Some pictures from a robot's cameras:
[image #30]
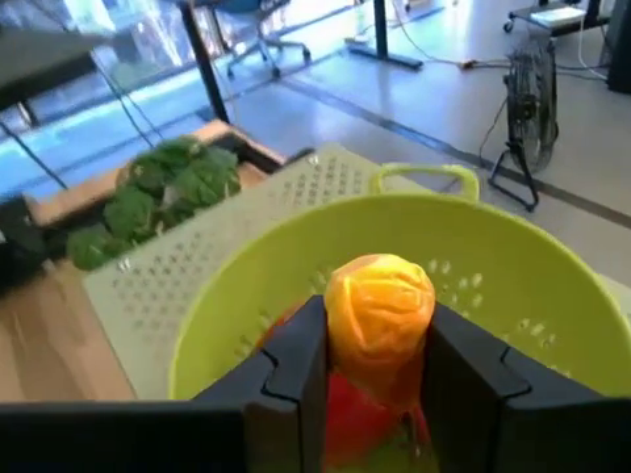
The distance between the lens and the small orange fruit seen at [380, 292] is 3.4 in.
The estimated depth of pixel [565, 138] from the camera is 82.3 in.
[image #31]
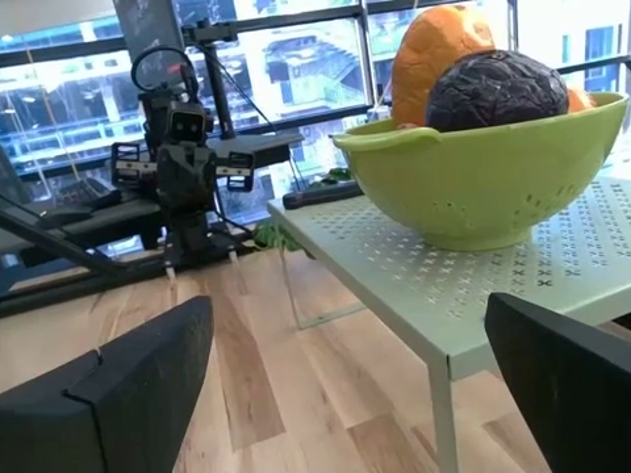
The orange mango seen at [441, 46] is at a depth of 9.1 in.
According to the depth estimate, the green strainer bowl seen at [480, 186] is 7.4 in from the camera.
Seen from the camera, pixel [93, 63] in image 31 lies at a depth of 131.9 in.
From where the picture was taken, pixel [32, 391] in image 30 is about 16.7 in away.
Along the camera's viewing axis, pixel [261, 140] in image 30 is 104.5 in out.
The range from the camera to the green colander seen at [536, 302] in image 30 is 6.6 in.
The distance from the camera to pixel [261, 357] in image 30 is 2.8 in.
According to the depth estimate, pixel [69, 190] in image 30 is 27.7 in from the camera.
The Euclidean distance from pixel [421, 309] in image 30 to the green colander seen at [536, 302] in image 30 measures 4.1 in.
